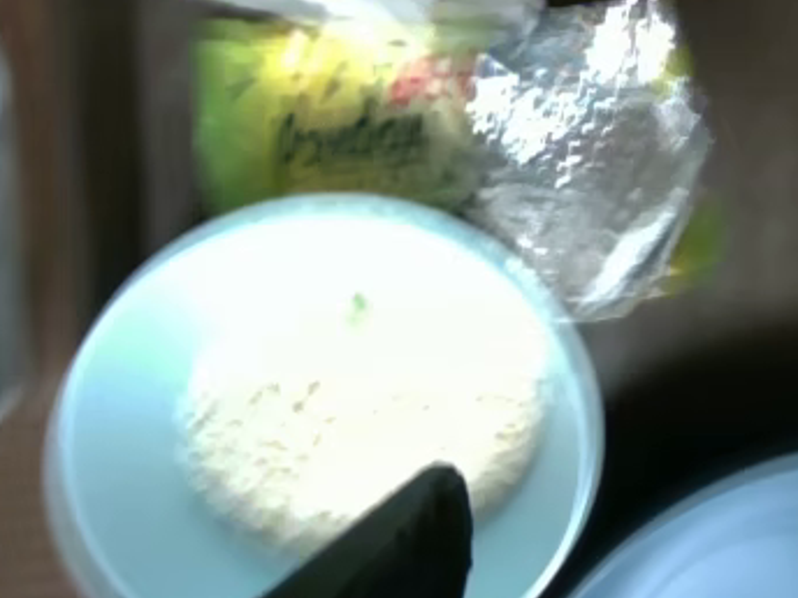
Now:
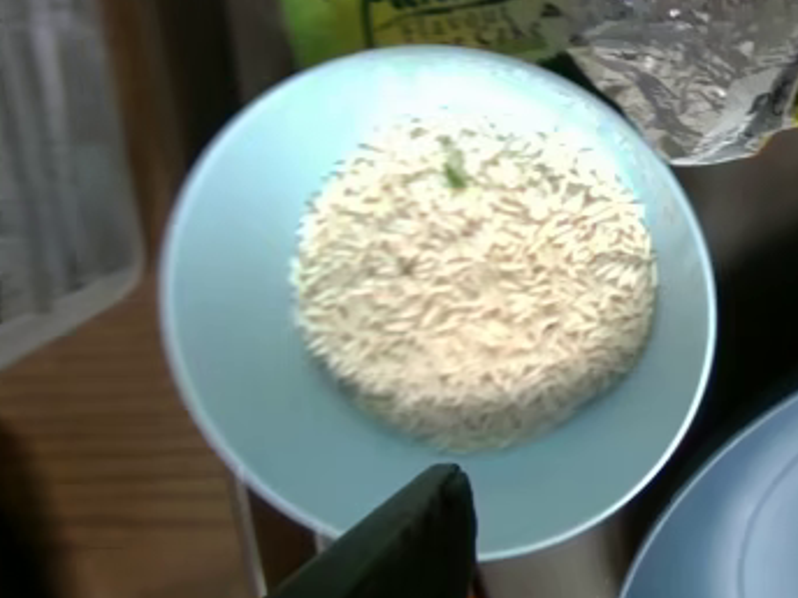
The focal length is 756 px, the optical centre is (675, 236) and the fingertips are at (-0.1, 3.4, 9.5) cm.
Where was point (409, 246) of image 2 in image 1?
[305, 378]
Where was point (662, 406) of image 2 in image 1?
[547, 520]
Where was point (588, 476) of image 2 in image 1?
[475, 590]
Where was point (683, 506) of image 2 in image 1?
out of view
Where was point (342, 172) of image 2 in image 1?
[247, 311]
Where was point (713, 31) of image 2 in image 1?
[606, 180]
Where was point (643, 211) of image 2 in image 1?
[537, 338]
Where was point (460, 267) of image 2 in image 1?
[356, 396]
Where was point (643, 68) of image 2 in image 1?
[540, 215]
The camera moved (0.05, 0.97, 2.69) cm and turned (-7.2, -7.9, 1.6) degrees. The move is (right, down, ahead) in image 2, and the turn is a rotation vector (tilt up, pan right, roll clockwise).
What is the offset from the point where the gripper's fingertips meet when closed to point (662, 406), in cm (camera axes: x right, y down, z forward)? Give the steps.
Same point in image 1: (547, 520)
Lens distortion: small, but the shift is too small to rely on once the turn is undone
Depth by eye ≈ 18.3 cm
Right of the camera = (x - centre x) * depth / focal length = (662 - 675) * 18.3 / 756 = -0.3 cm
Down from the camera = (y - centre y) * depth / focal length = (406 - 236) * 18.3 / 756 = 4.1 cm
Offset = (right, down, depth) - fingertips = (-0.3, 4.1, 18.3) - (-0.1, 3.4, 9.5) = (-0.2, 0.7, 8.8) cm
Would closing now pinch that exact spot? no
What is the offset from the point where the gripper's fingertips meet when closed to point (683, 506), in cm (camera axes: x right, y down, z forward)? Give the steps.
Same point in image 1: out of view, so can't triangulate
Depth by eye ≈ 18.4 cm
Right of the camera = (x - centre x) * depth / focal length = (683 - 675) * 18.4 / 756 = 0.2 cm
Down from the camera = (y - centre y) * depth / focal length = (506 - 236) * 18.4 / 756 = 6.6 cm
Offset = (right, down, depth) - fingertips = (0.2, 6.6, 18.4) - (-0.1, 3.4, 9.5) = (0.3, 3.2, 8.9) cm
Would closing now pinch that exact spot? no
